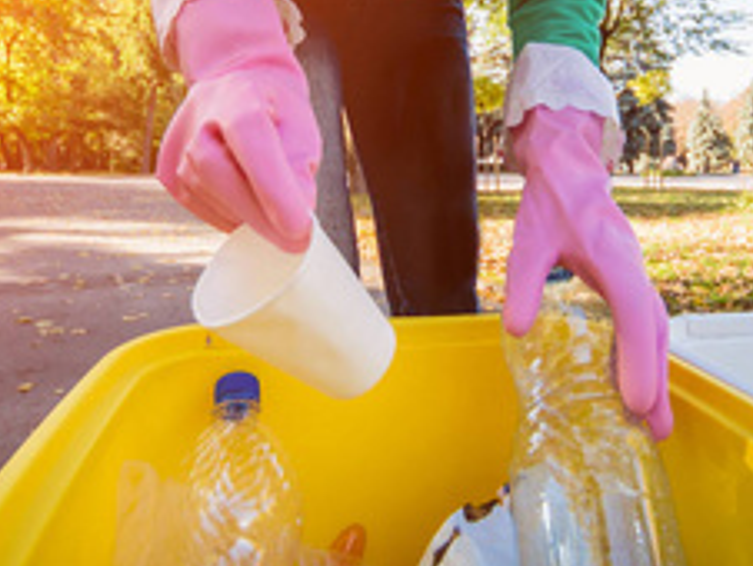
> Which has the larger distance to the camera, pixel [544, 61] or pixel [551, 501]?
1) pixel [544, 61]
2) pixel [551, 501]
1)
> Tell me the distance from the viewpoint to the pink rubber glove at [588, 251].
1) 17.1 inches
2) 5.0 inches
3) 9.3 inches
1)
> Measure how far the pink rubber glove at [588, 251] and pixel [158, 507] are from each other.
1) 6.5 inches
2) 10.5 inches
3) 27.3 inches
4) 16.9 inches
2)
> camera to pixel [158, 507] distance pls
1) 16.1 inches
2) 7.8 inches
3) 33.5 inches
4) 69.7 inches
1)
